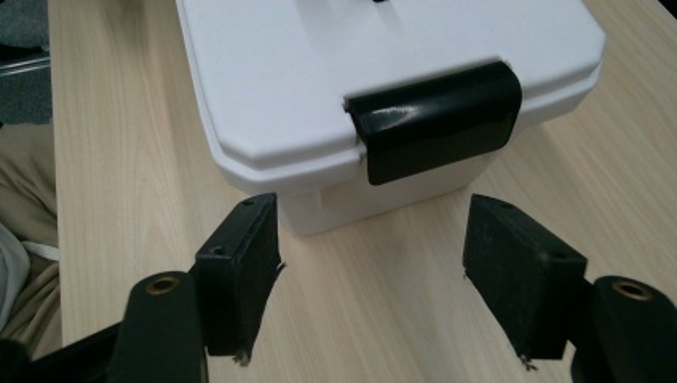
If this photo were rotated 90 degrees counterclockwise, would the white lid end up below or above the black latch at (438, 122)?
below
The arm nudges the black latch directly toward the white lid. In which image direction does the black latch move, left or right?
left
